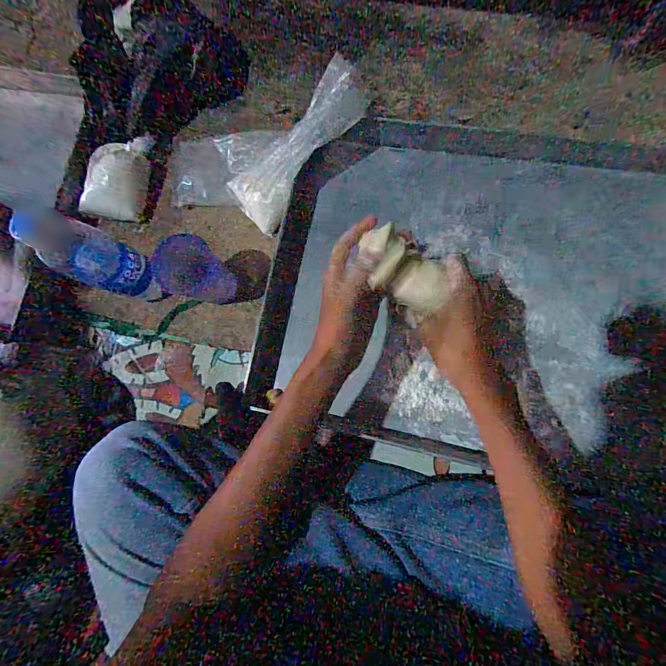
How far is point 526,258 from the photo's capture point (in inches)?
18.61

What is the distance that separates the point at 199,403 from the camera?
522 mm

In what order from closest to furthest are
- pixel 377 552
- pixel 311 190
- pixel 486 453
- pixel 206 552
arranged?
pixel 206 552 → pixel 377 552 → pixel 486 453 → pixel 311 190

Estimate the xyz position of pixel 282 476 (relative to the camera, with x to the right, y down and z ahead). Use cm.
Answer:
(-5.7, 16.2, 41.8)

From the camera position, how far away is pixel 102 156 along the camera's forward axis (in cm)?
52.0

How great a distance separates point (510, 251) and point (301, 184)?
287 mm

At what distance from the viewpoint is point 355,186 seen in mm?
501

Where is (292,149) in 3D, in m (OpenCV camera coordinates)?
(-0.052, -0.237, 0.478)

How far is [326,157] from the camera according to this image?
18.96 inches

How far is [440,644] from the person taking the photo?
0.349 metres

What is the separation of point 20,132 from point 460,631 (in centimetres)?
74.3

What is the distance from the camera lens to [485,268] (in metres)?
0.497

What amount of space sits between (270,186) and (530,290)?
1.207ft

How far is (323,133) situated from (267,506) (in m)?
0.450

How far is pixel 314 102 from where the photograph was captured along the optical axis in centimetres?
46.5

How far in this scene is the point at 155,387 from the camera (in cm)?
53.5

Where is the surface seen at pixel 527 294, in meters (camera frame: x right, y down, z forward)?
(0.251, -0.049, 0.477)

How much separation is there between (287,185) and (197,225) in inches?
6.40

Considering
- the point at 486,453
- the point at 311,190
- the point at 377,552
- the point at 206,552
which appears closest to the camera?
the point at 206,552

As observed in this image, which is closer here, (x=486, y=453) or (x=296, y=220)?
(x=486, y=453)

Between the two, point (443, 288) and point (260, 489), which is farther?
point (443, 288)

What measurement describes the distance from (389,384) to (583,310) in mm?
250
